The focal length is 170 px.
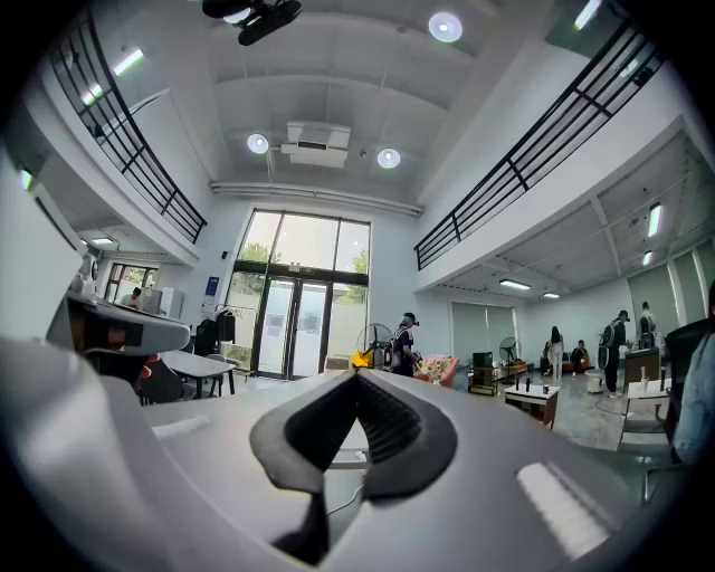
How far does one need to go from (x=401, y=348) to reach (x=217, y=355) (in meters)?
2.310

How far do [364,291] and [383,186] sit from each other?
3.288 metres

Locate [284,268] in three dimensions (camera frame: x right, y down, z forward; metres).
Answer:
(-1.805, -0.445, 3.996)

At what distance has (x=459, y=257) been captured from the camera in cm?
265.3

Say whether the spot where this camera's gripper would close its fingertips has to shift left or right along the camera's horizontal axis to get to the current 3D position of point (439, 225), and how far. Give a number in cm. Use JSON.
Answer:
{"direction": "right", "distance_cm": 186.0}

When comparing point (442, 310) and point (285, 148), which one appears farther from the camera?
point (442, 310)

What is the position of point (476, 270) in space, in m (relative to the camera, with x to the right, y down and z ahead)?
(2.603, -0.341, 3.223)

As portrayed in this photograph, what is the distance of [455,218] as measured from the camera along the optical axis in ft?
9.813

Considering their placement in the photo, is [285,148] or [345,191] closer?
[285,148]

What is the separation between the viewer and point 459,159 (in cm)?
276.3

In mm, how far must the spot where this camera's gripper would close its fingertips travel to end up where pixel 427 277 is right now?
3905

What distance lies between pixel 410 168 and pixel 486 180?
2.581m

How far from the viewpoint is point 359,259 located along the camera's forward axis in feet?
14.750

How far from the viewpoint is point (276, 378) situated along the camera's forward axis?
10.917ft

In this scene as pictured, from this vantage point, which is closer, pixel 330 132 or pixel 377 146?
pixel 330 132

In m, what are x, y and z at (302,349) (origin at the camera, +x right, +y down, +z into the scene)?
(-1.258, 1.441, 3.654)

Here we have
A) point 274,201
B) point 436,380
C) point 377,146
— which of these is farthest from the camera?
point 274,201

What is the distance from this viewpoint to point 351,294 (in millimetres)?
4239

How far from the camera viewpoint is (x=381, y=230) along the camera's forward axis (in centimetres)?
458.9

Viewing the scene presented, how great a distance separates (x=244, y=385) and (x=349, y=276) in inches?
131.76

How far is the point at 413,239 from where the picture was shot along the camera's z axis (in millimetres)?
4675

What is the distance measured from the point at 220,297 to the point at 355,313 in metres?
3.251

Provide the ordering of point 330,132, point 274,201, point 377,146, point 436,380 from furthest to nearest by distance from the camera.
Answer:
point 274,201 > point 377,146 > point 330,132 > point 436,380

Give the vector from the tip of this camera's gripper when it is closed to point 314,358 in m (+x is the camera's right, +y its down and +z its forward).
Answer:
(-0.968, 1.594, 3.546)

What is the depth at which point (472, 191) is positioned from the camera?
2457mm

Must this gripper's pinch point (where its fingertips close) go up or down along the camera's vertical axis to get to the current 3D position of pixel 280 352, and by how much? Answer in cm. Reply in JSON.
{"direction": "down", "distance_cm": 145.5}

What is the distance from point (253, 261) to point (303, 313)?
1861 mm
